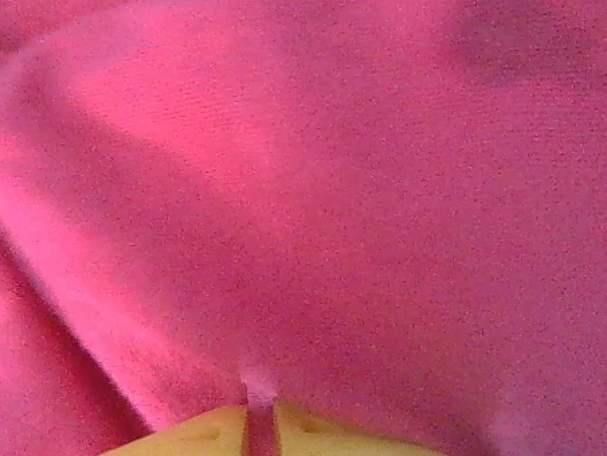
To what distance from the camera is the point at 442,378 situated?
0.295 ft

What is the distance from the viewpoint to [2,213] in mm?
108

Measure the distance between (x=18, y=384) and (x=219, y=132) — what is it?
0.256 feet

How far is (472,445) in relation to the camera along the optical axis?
0.087m

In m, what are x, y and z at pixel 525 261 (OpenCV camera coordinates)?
(0.036, 0.005, 0.088)

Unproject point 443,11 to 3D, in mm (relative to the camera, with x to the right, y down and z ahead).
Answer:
(23, -36, 89)

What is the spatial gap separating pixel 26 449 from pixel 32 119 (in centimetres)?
7.6

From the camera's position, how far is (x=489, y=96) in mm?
88

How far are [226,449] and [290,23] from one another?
71 millimetres

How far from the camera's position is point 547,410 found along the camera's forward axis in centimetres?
8.7

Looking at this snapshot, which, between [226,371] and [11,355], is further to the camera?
[11,355]

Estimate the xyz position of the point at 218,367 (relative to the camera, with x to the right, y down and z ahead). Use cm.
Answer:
(-1.6, 2.6, 9.7)

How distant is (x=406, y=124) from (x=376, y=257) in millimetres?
23

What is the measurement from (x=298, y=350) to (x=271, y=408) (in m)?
0.012

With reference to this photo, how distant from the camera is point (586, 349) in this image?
87mm

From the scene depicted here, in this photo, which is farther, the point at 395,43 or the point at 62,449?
the point at 62,449

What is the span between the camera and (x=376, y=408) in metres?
0.091

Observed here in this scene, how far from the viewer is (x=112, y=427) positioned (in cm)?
11.7

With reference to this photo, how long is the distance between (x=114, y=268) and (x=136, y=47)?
0.044m

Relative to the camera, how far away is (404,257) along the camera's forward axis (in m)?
0.092

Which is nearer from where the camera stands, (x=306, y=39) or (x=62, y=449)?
(x=306, y=39)
